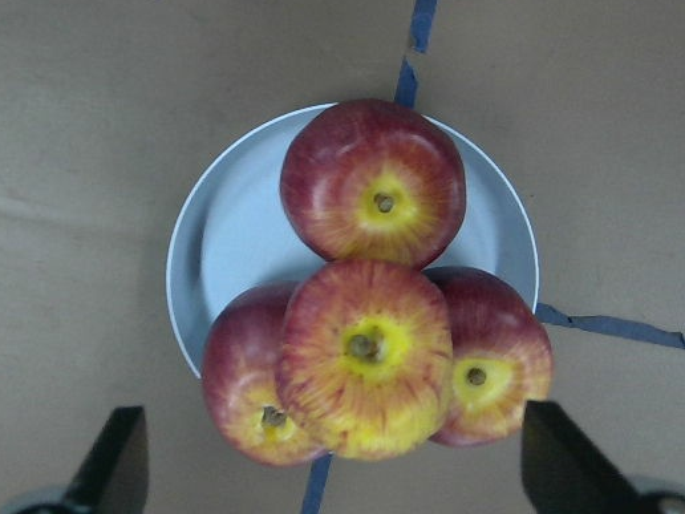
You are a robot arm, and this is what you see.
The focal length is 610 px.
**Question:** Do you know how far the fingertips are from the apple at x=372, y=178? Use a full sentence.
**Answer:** From the fingertips, the distance to the apple at x=372, y=178 comes to 10.3 centimetres.

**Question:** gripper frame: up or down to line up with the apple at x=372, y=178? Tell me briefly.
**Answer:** You'd move up.

